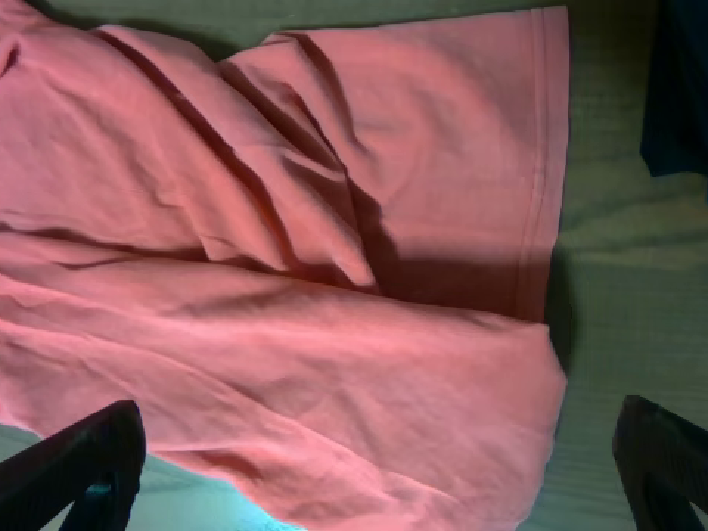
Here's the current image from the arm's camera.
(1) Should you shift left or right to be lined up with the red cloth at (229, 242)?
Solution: left
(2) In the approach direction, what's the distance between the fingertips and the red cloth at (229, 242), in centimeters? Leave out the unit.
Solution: 20.0
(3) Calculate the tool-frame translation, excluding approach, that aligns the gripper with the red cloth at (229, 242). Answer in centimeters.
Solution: 9.1 left; 3.9 down
